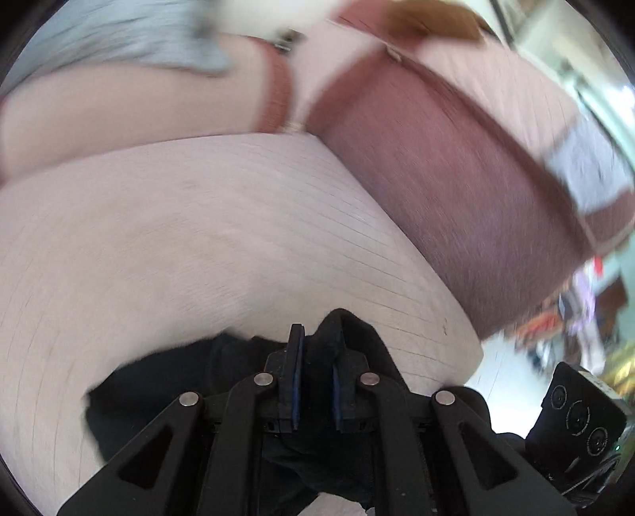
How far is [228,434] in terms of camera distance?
5.1cm

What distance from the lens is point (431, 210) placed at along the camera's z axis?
52.6 centimetres

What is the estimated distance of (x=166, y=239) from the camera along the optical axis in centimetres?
27.1

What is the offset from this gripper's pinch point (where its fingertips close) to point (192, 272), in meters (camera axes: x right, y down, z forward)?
(-0.145, -0.029, 0.133)

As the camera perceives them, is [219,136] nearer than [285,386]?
No

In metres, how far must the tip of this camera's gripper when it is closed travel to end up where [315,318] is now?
0.17

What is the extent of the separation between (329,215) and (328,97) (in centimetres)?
41.5

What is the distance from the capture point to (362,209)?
0.49 metres

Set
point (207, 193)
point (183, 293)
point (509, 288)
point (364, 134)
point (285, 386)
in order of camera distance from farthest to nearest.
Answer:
point (364, 134), point (509, 288), point (207, 193), point (183, 293), point (285, 386)

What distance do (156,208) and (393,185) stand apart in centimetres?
53.1

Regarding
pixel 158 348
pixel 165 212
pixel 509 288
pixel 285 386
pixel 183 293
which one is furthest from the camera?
pixel 509 288

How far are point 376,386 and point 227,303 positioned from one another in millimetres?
224

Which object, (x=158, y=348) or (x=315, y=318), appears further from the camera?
(x=315, y=318)

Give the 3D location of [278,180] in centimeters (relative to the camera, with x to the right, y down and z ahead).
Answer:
(-6.8, -16.3, 43.7)

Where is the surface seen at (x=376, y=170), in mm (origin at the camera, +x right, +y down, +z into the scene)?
(165, -257, 600)

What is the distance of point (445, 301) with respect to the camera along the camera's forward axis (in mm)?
430

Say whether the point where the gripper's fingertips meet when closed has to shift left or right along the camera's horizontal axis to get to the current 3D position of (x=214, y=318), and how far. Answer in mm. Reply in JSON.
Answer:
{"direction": "left", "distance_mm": 109}

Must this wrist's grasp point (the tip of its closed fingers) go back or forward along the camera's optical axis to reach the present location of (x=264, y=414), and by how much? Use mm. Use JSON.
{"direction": "back", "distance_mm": 65}

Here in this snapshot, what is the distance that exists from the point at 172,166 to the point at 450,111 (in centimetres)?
60.2

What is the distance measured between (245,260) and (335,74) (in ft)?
1.86

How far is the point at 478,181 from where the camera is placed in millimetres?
429

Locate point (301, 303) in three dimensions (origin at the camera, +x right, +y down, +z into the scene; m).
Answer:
(-0.017, 0.045, 0.302)

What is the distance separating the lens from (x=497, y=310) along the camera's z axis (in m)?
0.45

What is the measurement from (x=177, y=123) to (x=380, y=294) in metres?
0.54

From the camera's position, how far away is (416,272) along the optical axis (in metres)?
0.45

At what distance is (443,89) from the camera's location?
40.7 cm
